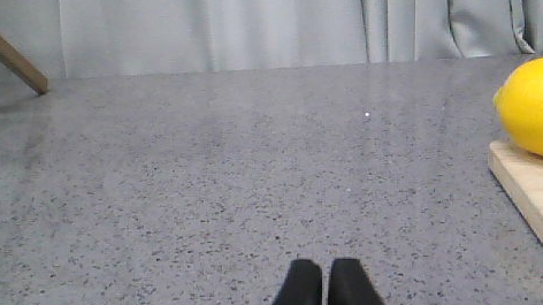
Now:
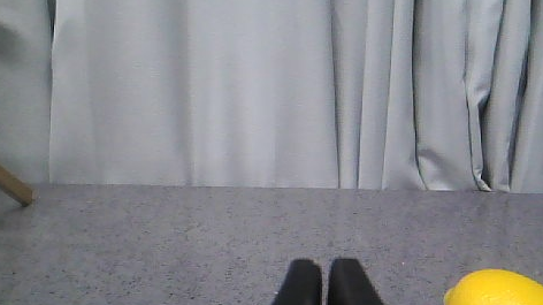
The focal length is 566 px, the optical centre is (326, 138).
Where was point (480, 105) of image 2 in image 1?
out of view
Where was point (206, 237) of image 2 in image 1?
[229, 104]
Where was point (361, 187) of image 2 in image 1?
[392, 59]
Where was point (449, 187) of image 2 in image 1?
[487, 52]
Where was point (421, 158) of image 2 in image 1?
[455, 23]
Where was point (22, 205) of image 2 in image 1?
[38, 94]
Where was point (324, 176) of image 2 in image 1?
[352, 51]
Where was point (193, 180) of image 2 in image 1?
[214, 65]
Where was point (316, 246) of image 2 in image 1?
[347, 104]
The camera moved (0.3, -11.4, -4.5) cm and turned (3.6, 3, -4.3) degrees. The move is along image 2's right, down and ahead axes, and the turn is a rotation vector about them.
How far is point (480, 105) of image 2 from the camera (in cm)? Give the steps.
Match in image 1: out of view, so can't triangulate
Depth by eye ≈ 71.5 cm
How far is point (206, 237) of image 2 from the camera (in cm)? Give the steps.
Match in image 1: (229, 104)
Lens distortion: small
Without the rotation = (229, 104) rotated by (-3.6, -3, 4.3) degrees = (200, 131)
Shift in y = 131 − 237 = -106 px
Pixels from centre = 131 − 138 = -7 px
Depth = (focal length × move down − pixels from centre × move ahead) / shift = (566 × (-11.4) − (-7) × (-4.5)) / (-106) = (-6452.4 − 31.5) / (-106) = -6483.9 / (-106) = 61.2 cm
